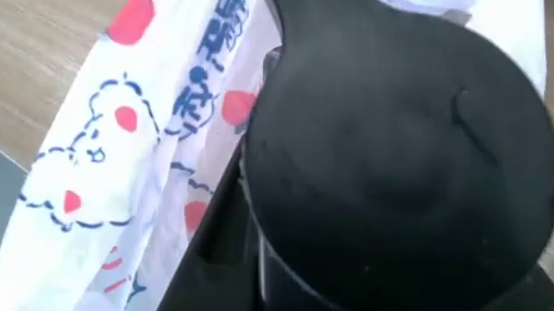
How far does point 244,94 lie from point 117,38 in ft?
0.293

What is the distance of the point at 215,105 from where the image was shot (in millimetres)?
243

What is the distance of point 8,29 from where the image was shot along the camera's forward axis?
0.372 meters

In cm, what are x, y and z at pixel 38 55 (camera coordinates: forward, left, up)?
(34.6, 19.4, 8.2)

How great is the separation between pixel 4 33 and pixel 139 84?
0.917ft

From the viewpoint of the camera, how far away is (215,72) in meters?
0.227

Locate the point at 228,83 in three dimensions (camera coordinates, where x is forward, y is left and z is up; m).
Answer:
(0.242, 0.028, 0.042)

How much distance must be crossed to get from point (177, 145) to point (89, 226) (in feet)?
0.281

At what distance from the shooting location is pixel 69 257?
0.473 ft

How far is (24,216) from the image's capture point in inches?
5.87

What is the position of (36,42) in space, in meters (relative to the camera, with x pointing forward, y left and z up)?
(0.355, 0.200, 0.094)

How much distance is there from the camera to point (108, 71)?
0.172m

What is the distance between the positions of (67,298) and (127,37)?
0.346ft

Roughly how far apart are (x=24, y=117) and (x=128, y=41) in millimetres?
186

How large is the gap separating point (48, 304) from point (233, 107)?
14.4 centimetres

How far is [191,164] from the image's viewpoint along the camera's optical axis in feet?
0.782

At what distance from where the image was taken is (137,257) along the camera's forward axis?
21.5 centimetres

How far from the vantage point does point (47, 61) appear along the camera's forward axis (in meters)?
0.340
